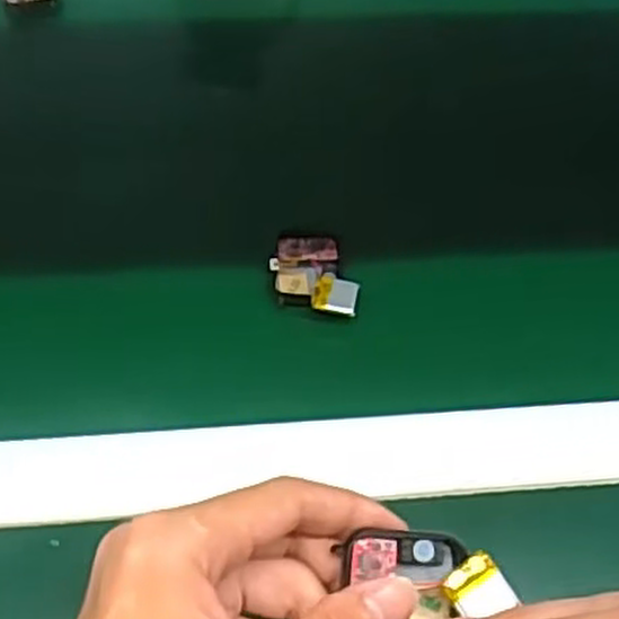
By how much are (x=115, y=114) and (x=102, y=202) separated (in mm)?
134

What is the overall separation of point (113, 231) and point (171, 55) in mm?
274

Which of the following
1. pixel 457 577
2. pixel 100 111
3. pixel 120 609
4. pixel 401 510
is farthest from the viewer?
pixel 100 111

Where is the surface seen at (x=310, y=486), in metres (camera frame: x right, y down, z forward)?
(0.000, 0.057, 0.280)

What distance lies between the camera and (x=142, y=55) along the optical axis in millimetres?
1210

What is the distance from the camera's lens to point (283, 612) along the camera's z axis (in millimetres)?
284

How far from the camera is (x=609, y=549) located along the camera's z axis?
0.377 metres

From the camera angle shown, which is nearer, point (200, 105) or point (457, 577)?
point (457, 577)

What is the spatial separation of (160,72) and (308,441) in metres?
0.799

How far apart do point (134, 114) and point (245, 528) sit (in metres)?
1.069

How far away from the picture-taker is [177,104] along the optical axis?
126.8 cm

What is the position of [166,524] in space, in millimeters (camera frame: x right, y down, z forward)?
(-41, 62, 248)

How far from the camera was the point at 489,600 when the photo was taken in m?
0.284

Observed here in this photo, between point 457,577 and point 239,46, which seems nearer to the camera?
point 457,577

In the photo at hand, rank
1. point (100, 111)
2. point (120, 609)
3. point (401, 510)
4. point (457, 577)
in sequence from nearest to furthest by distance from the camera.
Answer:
point (120, 609)
point (457, 577)
point (401, 510)
point (100, 111)

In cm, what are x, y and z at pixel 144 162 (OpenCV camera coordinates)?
(-24.3, -21.6, 129.5)

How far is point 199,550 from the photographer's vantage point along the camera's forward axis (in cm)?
24.7

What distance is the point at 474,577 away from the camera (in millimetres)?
285

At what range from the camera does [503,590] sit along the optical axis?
285 mm

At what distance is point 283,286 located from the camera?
1.475 feet

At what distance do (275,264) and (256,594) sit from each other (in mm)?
199

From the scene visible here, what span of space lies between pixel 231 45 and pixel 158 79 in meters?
0.114

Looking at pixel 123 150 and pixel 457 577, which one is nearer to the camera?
pixel 457 577
